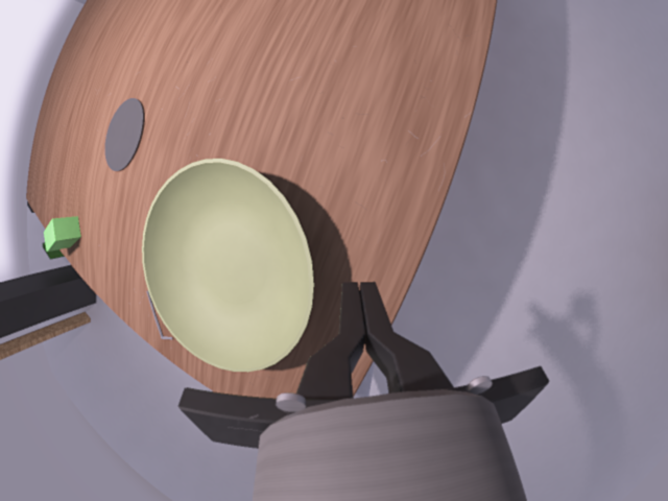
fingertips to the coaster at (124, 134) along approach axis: 23 cm.
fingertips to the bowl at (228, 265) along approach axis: 12 cm.
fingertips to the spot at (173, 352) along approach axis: 11 cm.
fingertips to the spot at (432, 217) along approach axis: 10 cm.
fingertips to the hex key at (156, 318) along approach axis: 13 cm.
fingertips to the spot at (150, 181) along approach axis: 19 cm.
